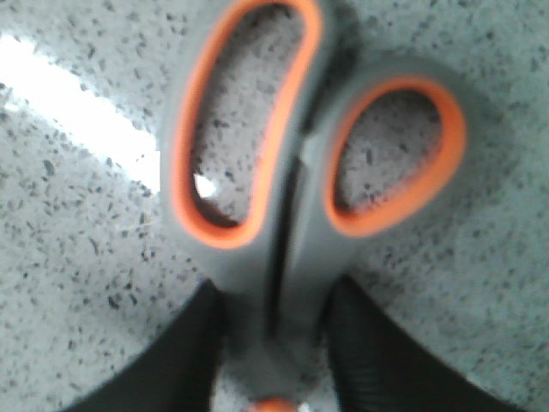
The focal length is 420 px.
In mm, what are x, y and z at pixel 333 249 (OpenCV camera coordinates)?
(15, 14, 110)

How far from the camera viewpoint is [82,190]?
118 mm

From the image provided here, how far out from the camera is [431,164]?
11.2 centimetres

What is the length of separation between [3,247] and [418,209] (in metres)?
0.117

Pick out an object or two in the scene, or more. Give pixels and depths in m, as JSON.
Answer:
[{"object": "scissors", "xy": [283, 172], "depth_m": 0.103}]

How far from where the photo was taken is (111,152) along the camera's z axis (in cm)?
11.6

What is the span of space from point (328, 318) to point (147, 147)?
6.6 centimetres

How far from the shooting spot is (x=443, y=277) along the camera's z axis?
4.88 inches

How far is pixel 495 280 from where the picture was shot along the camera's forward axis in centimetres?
12.4

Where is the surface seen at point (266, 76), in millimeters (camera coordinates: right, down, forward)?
(-3, -32, 111)

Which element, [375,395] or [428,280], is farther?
[428,280]

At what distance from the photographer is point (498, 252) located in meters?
0.122

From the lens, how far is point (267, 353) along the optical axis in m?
0.116

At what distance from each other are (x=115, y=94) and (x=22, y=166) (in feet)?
0.108

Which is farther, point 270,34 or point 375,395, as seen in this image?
point 270,34

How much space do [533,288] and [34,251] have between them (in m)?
0.146

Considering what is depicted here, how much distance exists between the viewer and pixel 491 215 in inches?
4.72
